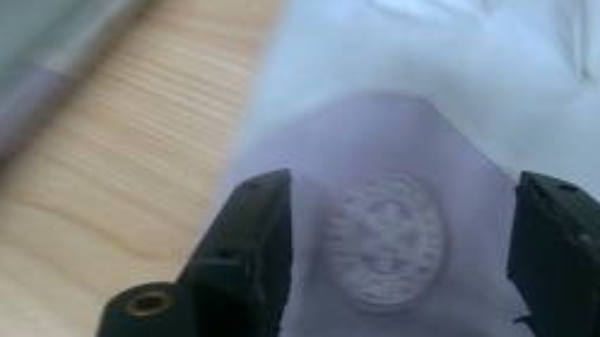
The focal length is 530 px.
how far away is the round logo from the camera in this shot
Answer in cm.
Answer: Roughly 13.5 centimeters.
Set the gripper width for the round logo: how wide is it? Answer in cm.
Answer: 3.2 centimeters
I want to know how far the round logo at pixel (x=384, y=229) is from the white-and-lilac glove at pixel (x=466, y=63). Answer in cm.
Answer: roughly 5.9 centimeters
